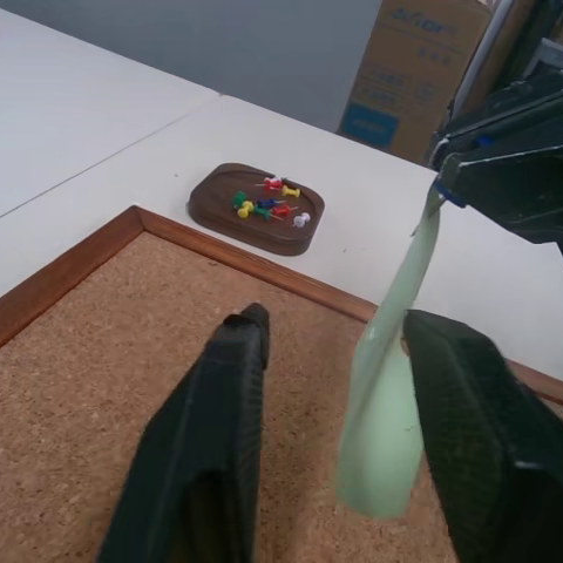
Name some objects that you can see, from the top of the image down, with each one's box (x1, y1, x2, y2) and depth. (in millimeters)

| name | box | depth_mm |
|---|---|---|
| brown wooden tray | [188, 163, 325, 256] | 303 |
| colorful push pin | [257, 177, 284, 191] | 347 |

